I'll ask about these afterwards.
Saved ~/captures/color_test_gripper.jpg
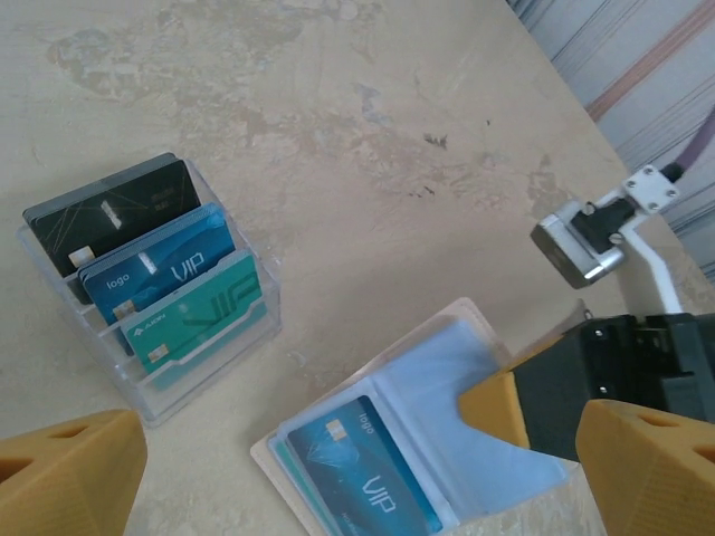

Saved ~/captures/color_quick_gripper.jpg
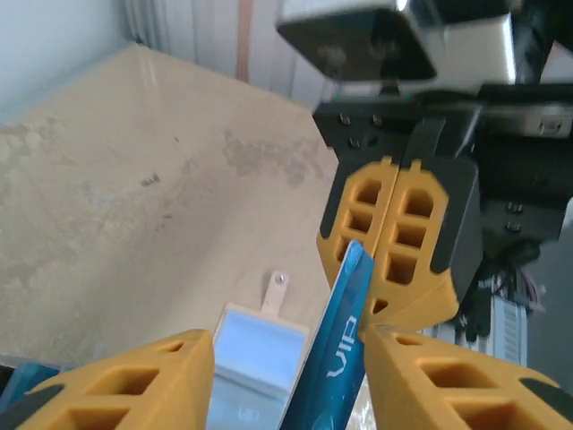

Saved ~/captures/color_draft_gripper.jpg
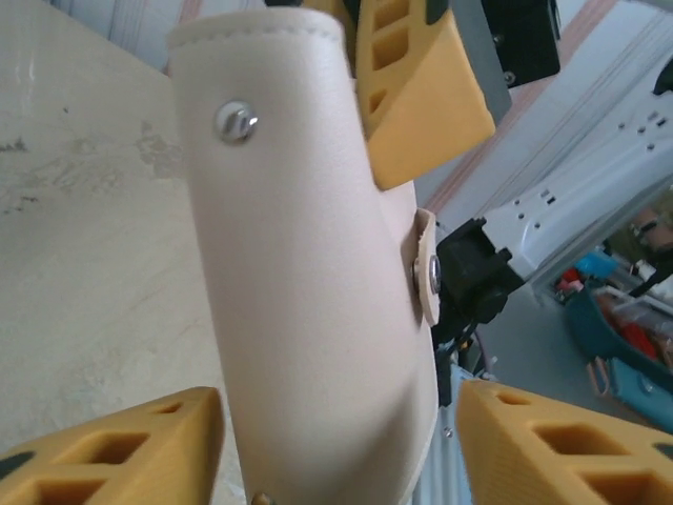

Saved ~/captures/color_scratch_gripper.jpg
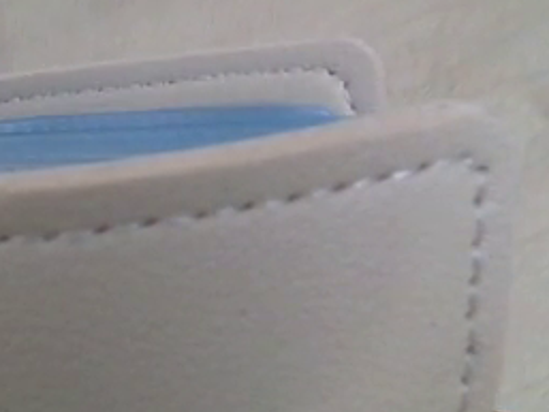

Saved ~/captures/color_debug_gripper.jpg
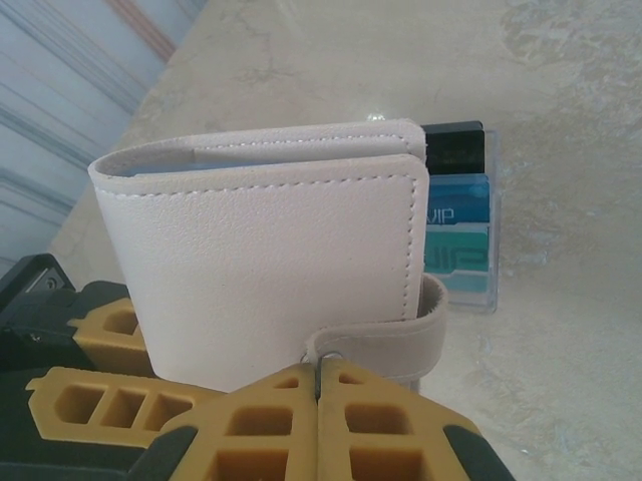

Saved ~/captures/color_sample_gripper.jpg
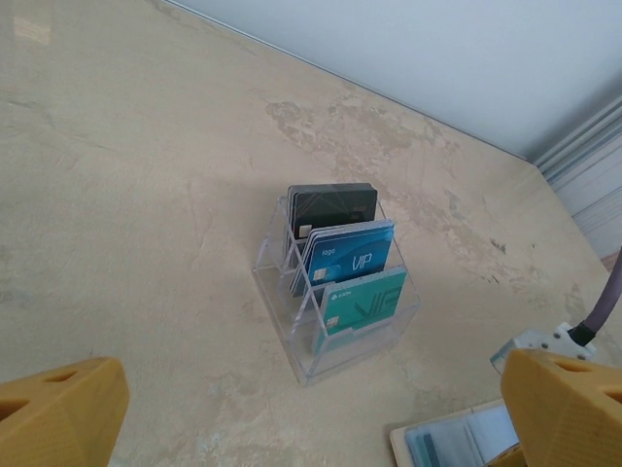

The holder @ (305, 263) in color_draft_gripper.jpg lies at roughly 7 cm from the camera.
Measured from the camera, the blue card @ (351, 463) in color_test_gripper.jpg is 25 cm away.
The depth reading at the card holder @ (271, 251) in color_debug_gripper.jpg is 8 cm.
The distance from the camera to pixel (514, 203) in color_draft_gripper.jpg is 42 cm.
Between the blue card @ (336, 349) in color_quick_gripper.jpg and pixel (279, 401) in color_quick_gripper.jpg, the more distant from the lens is pixel (279, 401) in color_quick_gripper.jpg.
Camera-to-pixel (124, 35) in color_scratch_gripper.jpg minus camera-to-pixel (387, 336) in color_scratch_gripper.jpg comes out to 18 cm.
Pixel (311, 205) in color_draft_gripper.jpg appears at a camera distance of 7 cm.
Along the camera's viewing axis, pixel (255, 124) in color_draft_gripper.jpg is 7 cm out.
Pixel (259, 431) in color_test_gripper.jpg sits 28 cm from the camera.
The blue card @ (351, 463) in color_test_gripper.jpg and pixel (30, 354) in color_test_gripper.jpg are 20 cm apart.
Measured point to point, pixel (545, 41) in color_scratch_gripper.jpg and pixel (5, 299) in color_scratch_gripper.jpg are 22 cm apart.
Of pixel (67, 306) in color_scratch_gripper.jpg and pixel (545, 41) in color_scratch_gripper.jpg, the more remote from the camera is pixel (545, 41) in color_scratch_gripper.jpg.
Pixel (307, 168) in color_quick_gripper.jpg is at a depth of 59 cm.
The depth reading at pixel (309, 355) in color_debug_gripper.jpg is 9 cm.
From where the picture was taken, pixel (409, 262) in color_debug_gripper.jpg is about 8 cm away.
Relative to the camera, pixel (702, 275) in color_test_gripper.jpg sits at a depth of 56 cm.
